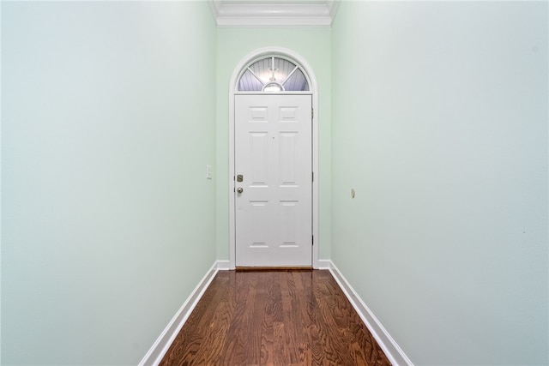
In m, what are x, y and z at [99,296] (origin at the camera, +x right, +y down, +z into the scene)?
(-0.65, 0.42, 0.88)

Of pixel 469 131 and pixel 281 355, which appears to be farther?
pixel 281 355

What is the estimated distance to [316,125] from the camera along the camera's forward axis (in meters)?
2.64

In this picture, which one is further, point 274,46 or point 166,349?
point 274,46

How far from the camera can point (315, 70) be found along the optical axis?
2.66 m

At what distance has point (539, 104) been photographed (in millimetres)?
611

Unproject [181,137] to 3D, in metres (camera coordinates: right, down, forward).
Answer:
(-0.65, -0.32, 1.65)

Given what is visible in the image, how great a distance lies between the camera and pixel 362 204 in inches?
68.8

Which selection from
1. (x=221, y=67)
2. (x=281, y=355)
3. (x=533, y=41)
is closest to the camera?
(x=533, y=41)

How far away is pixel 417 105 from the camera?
1100mm

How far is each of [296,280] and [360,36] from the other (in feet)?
7.17

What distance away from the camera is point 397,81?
1.28 meters

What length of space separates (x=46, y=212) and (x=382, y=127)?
1586 millimetres

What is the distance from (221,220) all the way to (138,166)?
1.59 meters

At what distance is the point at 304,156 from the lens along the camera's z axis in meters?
2.65

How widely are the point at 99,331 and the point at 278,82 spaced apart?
2.59 m

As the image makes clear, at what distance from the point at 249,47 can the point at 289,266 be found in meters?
2.48

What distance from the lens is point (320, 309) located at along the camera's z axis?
5.87 ft

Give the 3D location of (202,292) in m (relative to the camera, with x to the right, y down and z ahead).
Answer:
(-0.62, 0.95, 2.05)

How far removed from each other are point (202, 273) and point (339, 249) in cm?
131

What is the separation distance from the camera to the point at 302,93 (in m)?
2.65

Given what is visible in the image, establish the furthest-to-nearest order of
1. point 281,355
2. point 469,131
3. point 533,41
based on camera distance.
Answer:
point 281,355
point 469,131
point 533,41

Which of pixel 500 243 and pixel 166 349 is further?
pixel 166 349
